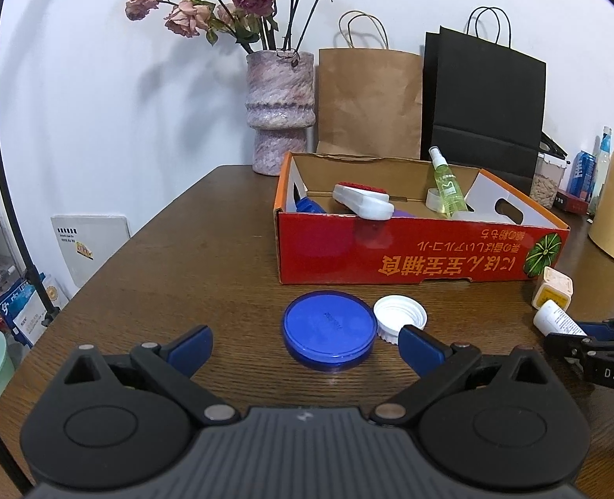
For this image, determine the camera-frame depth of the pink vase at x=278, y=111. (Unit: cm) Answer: Looks like 47.0 cm.
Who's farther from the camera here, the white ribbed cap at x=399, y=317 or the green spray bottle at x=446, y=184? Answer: The green spray bottle is deeper.
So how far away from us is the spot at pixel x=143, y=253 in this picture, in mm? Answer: The camera is 299 mm from the spot at pixel x=143, y=253.
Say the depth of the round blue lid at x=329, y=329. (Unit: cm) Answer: Depth: 19.3 cm.
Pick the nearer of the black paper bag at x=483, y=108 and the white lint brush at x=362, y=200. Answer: That's the white lint brush.
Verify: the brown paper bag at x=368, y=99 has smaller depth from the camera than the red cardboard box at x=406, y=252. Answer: no
